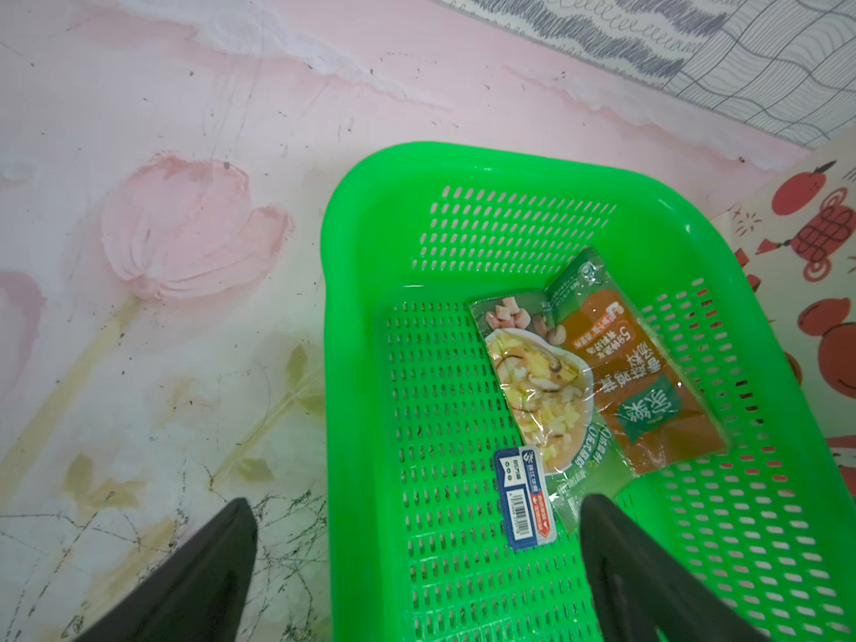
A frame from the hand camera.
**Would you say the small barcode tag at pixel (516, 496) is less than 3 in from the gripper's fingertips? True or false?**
false

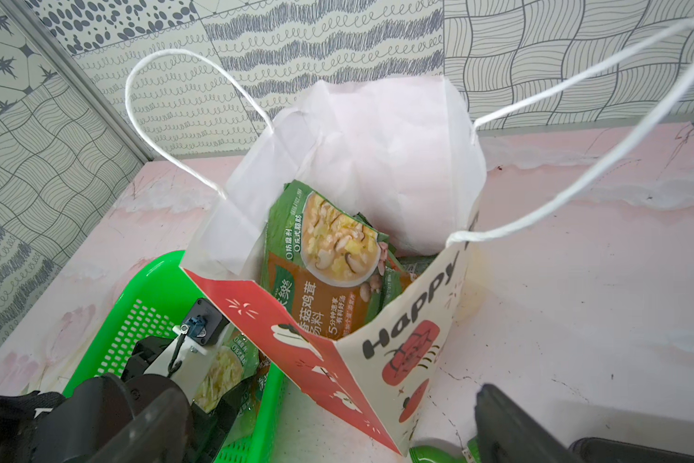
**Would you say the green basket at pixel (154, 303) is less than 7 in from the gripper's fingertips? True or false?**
false

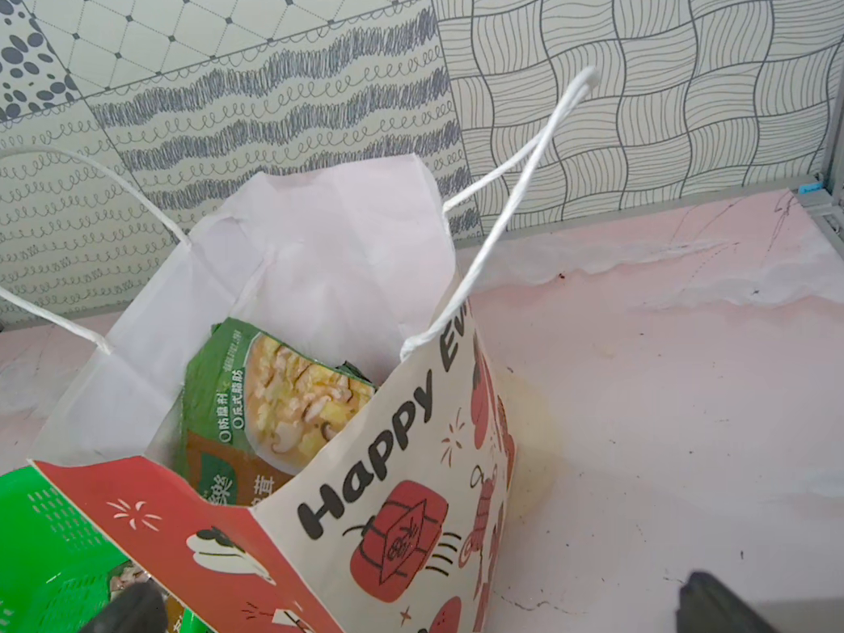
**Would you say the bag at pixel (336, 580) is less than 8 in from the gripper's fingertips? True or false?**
true

